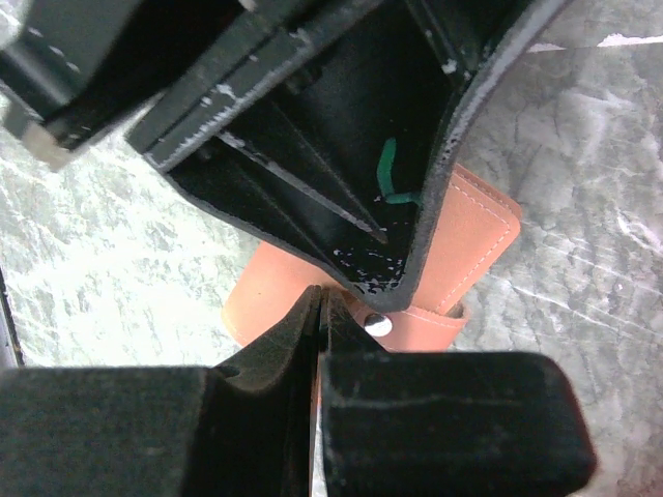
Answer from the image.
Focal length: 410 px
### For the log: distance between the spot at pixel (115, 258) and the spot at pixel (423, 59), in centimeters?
18.9 cm

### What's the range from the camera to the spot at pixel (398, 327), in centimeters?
14.3 cm

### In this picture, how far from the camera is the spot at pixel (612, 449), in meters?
0.164 m

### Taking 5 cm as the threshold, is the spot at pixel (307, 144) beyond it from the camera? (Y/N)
Y

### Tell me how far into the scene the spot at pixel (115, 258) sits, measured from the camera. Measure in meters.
0.204 m

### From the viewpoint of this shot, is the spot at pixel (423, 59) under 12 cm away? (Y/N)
Y

